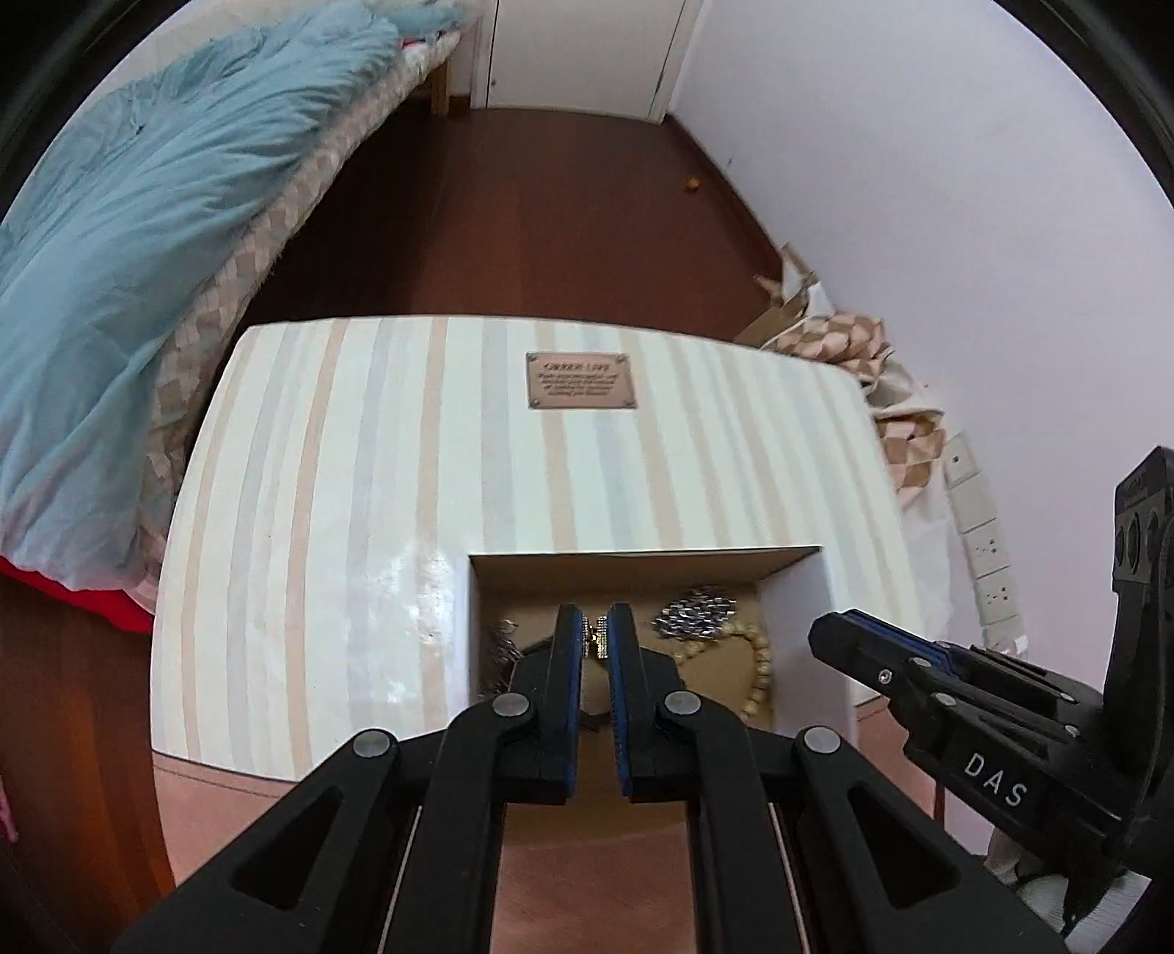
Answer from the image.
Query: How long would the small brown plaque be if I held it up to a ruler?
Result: about 7.4 cm
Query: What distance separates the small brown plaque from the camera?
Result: about 30.6 cm
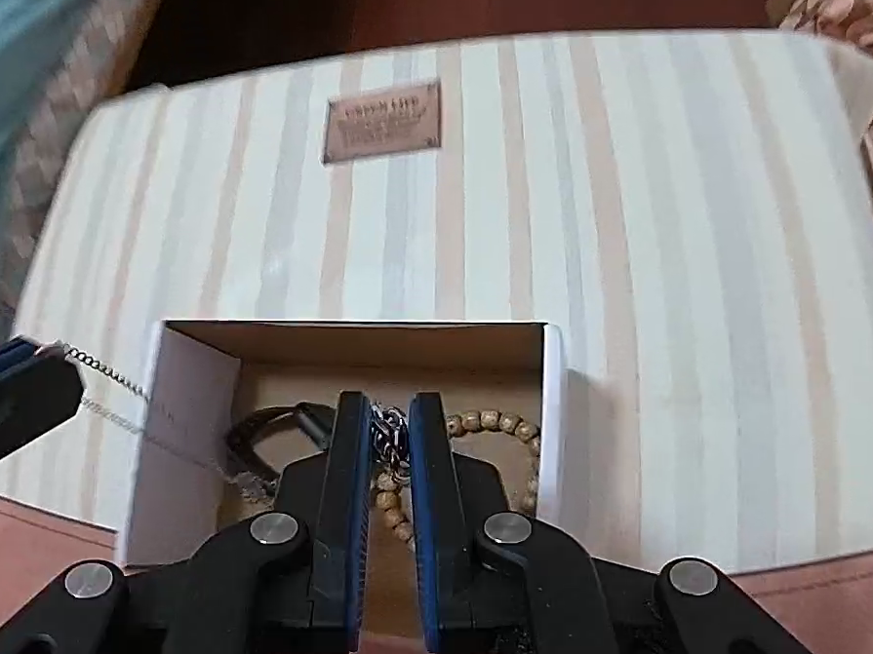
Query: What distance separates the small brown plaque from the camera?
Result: about 35.3 cm
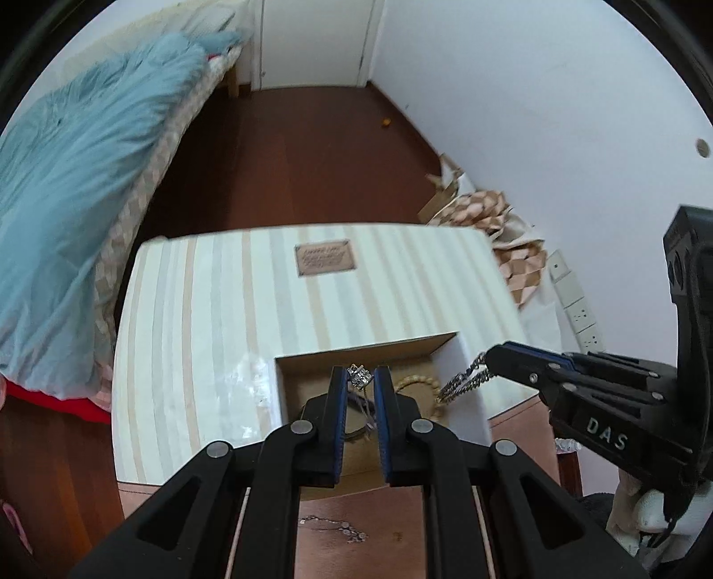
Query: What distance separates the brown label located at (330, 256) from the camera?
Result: about 35.4 cm
